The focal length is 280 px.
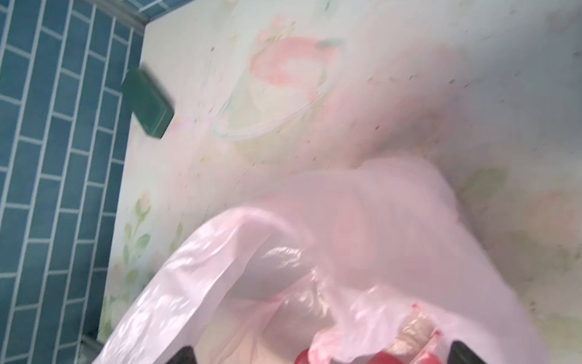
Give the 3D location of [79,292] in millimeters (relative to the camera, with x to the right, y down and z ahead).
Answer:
(-482, 241, 686)

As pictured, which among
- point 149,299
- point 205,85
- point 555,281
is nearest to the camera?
point 149,299

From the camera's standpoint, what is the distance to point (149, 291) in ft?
0.457

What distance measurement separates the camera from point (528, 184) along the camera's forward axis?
0.251 meters

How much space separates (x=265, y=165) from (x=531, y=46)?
0.351 meters

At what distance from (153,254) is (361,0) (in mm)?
558

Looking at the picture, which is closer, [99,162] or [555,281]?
[555,281]

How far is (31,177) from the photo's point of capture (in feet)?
2.055

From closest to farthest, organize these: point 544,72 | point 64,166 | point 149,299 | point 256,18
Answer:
point 149,299
point 544,72
point 256,18
point 64,166

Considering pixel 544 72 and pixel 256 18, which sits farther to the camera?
pixel 256 18

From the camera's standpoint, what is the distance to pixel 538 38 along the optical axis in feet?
0.878

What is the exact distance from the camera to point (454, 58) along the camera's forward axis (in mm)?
311

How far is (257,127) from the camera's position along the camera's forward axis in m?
0.474

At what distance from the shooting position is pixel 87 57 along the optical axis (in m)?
0.704

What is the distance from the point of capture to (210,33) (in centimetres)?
59.0

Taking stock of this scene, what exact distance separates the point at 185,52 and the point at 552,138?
642 mm

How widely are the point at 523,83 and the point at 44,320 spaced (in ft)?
3.008

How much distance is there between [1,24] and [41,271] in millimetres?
452

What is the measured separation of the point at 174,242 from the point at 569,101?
0.596 m

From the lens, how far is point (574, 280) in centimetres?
22.0

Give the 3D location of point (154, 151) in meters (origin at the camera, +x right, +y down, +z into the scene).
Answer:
(-0.288, -0.059, 0.641)

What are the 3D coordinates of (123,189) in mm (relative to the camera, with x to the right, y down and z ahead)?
(-381, 20, 692)
